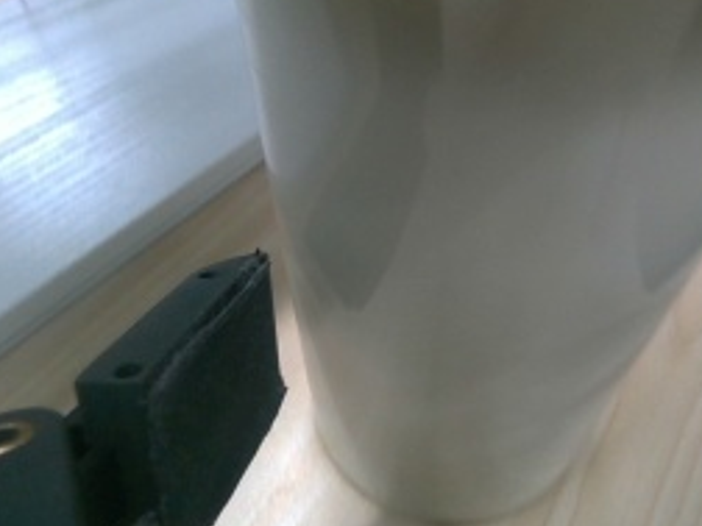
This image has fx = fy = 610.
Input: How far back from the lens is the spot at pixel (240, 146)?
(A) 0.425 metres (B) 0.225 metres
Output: B
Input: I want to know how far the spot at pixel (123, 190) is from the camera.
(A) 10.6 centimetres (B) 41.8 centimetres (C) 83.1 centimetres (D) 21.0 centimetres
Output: D
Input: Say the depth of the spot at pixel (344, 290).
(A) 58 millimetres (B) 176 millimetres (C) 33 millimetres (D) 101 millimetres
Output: D
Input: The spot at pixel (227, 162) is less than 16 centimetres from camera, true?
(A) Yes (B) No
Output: B
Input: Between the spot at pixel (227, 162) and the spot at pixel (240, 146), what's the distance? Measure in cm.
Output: 0.8 centimetres
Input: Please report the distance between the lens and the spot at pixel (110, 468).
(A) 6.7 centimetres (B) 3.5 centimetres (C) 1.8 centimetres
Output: A
